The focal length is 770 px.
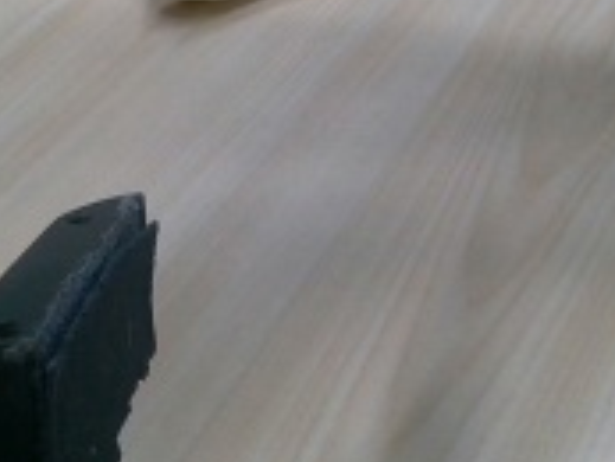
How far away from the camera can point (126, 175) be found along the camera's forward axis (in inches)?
8.23

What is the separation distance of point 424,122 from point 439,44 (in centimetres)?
3.4

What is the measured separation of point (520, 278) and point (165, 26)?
0.135 m

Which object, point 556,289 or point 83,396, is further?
point 556,289

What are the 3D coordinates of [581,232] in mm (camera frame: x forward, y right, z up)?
(201, 72, 0)

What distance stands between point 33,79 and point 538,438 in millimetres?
170

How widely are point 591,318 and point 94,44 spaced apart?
0.540 feet

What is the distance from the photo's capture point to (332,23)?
246 millimetres

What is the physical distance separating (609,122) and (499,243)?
58 mm

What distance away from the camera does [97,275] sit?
84 mm

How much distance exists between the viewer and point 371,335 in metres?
0.183

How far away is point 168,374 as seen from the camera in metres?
0.177

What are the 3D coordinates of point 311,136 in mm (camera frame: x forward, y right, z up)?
(218, 1, 27)

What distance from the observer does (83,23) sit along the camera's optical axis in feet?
0.798

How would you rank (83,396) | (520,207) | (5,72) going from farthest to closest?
(5,72) → (520,207) → (83,396)

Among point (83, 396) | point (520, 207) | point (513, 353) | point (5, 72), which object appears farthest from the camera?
point (5, 72)

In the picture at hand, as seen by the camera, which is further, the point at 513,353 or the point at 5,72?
the point at 5,72

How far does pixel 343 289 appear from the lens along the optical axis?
7.49 inches

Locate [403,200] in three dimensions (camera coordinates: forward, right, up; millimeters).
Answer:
(206, 26, 8)

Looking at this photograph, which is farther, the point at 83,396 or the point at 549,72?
the point at 549,72

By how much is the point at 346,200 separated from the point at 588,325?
6.8 cm

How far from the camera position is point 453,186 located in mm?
209

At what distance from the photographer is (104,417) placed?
0.282 feet
